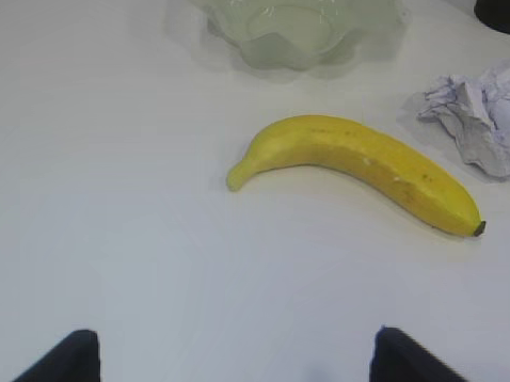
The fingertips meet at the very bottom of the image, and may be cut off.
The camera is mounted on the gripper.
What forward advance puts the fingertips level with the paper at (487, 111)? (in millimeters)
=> Around 342 mm.
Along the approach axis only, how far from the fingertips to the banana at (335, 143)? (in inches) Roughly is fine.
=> Around 12 in.
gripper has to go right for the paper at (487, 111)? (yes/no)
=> Yes.
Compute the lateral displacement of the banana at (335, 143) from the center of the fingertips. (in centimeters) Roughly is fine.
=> Right: 8 cm.
